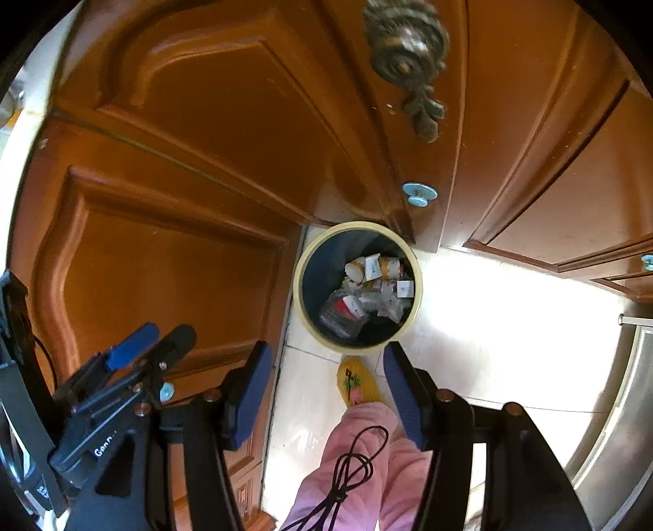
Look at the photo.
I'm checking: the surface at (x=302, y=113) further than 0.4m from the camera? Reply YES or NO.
NO
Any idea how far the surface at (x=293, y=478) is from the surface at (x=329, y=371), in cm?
47.2cm
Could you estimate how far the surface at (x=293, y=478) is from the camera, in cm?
68.6cm
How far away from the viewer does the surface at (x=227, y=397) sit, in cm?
7.6cm
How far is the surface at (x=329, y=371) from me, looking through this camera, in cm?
67.1cm
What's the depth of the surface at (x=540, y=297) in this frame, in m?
0.458m
